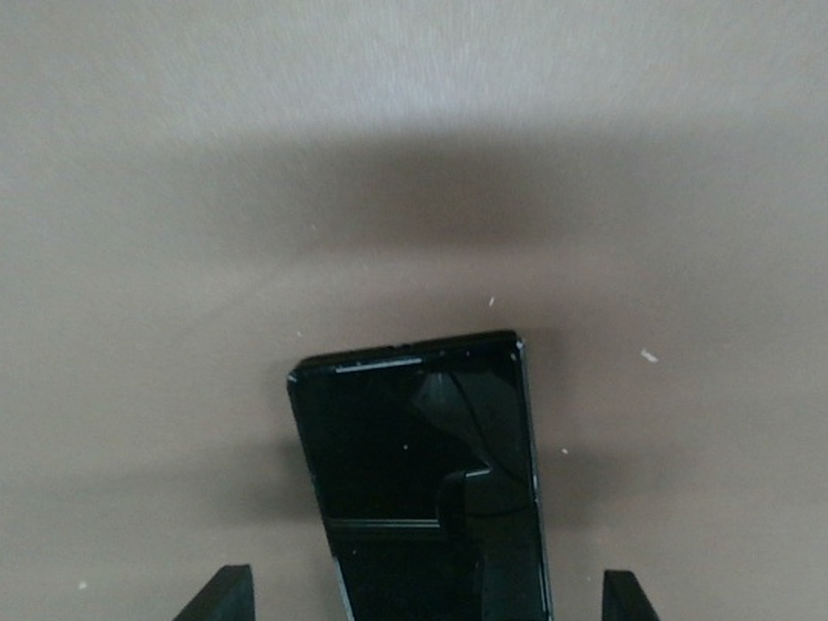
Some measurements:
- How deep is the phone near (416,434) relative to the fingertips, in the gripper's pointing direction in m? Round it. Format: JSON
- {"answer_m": 0.02}
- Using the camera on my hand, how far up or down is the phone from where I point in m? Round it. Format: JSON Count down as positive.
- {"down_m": -0.04}
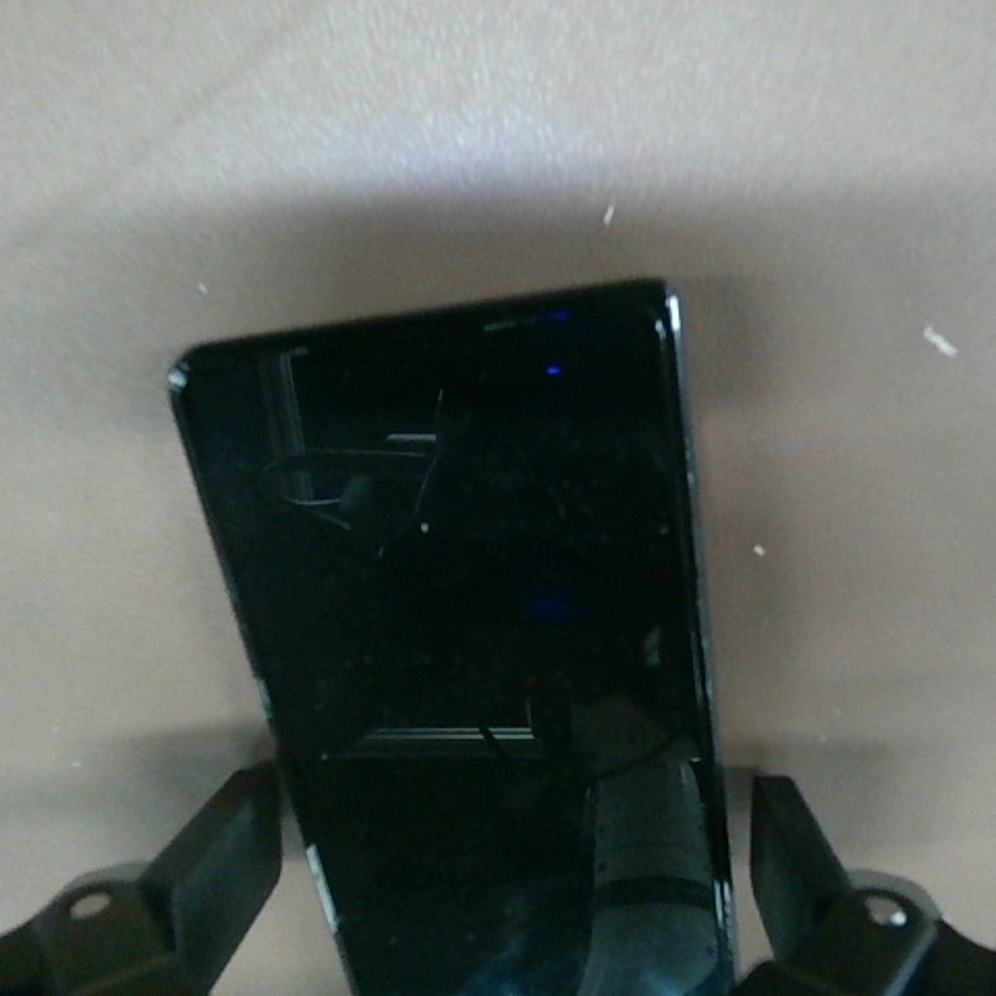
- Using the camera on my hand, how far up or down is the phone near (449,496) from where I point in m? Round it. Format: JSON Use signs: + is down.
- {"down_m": -0.07}
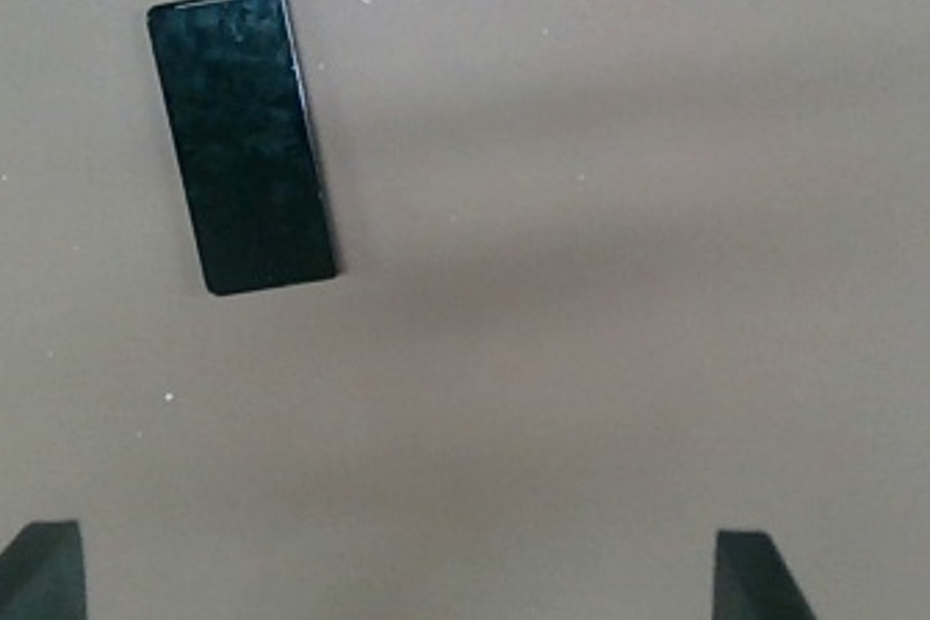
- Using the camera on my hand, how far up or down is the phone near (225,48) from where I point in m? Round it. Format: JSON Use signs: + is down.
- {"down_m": -0.07}
